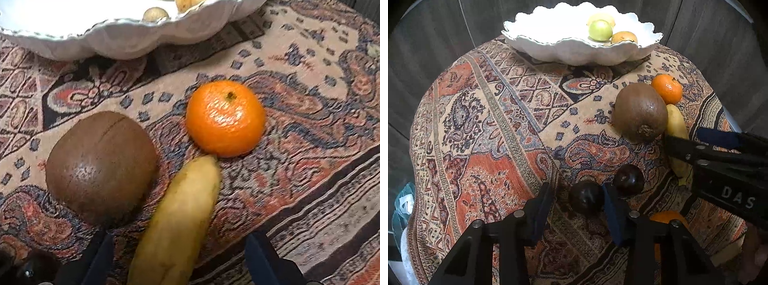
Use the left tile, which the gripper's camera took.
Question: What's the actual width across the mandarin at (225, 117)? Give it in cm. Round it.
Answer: 5

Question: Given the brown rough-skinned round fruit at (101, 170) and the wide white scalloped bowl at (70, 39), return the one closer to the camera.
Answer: brown rough-skinned round fruit

